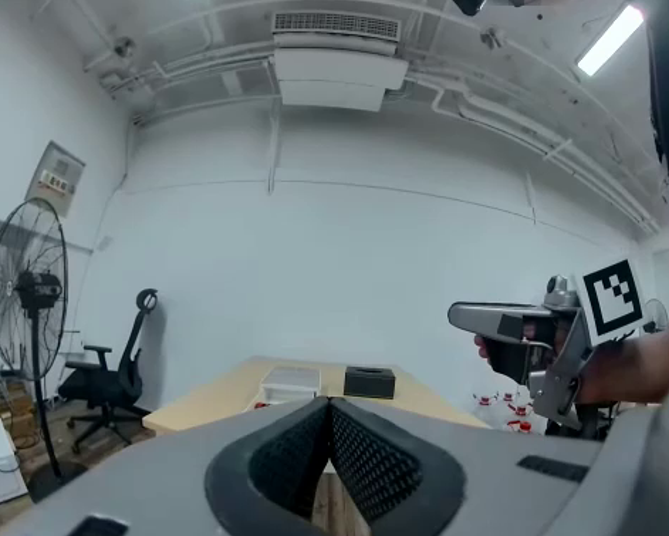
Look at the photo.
Looking at this photo, what's the depth of the spot at <205, 157>? Reply in plain English.
Around 1.70 m.
Looking at this photo, what's the depth of the spot at <435, 155>? Reply in plain English.
Around 1.83 m.
Looking at this photo, what's the depth of the spot at <151, 304>? Reply in plain English.
Around 1.28 m.
Looking at this photo, what's the depth of the spot at <382, 208>? Reply in plain English.
Around 1.67 m.
Looking at this photo, what's the depth of the spot at <354, 103>? Reply in plain English.
Around 1.60 m.
